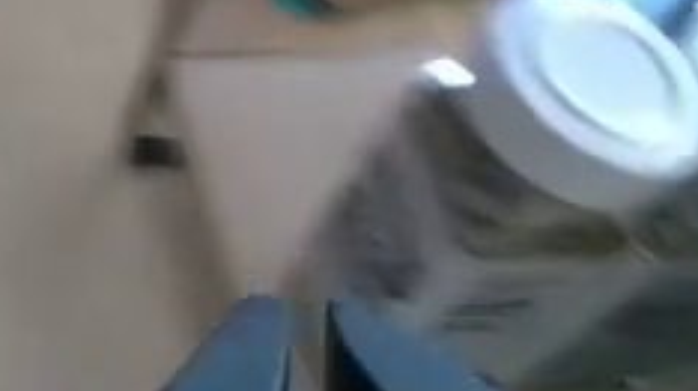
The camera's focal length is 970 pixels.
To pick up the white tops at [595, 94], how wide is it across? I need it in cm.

4.5cm

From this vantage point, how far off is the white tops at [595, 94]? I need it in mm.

169mm

